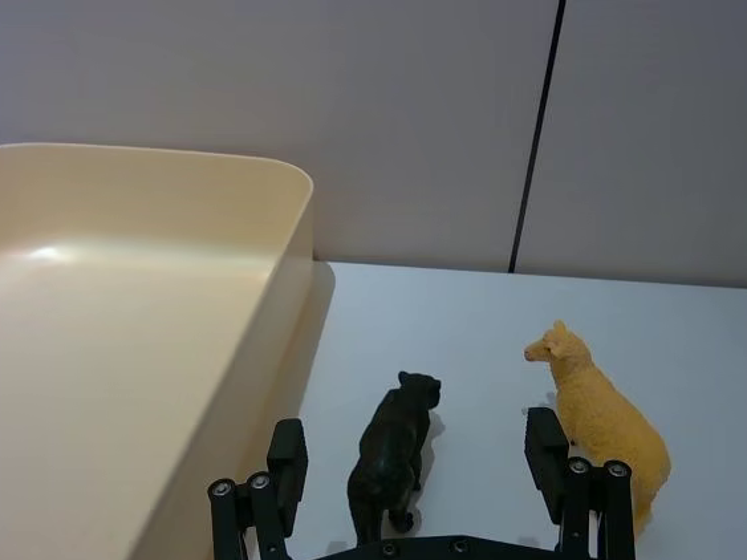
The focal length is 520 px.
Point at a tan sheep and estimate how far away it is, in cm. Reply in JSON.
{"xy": [600, 421], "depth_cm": 22.6}
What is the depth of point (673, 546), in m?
0.251
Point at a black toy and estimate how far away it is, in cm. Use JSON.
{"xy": [385, 477], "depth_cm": 20.7}
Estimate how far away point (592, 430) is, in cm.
22.8
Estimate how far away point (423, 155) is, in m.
0.369
